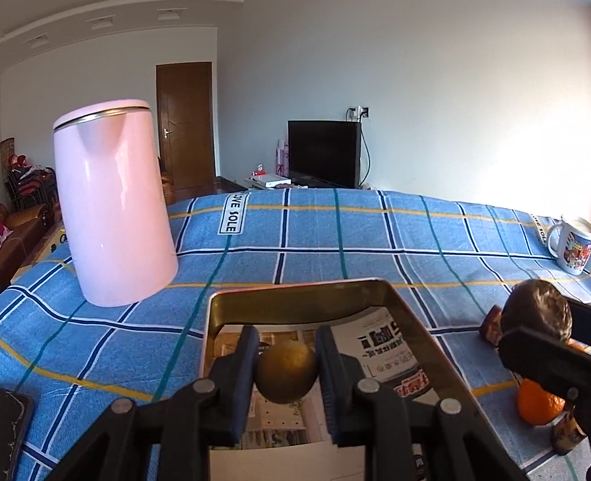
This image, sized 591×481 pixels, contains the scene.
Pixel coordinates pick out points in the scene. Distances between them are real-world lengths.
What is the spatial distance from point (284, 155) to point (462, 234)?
83.61 inches

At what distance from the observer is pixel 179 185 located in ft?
13.280

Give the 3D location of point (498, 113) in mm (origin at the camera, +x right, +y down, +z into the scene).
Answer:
(947, -618, 914)

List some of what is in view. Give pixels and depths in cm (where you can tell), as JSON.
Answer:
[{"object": "open pink tin", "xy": [411, 317], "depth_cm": 18.9}, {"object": "tall pink kettle", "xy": [113, 214], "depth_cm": 22.8}, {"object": "printed mug", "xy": [574, 245]}, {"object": "small round olive-brown fruit", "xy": [286, 375], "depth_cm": 9.2}]

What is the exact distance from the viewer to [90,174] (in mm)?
202

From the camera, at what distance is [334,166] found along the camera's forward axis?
5.780 feet

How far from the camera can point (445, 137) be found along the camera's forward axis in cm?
121.3

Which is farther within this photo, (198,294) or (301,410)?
(198,294)

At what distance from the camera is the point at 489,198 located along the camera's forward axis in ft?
3.566

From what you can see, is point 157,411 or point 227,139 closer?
point 157,411

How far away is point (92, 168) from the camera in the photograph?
20.0 centimetres

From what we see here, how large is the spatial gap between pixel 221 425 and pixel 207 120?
180.33 inches

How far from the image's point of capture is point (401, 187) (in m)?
1.546

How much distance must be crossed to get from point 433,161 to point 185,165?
373.1 centimetres

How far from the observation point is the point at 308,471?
11.4 centimetres

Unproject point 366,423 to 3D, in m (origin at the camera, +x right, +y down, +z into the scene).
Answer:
(0.021, 0.051, 0.063)

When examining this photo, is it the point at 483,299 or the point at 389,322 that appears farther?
the point at 483,299

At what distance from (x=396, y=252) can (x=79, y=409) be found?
15.67 inches
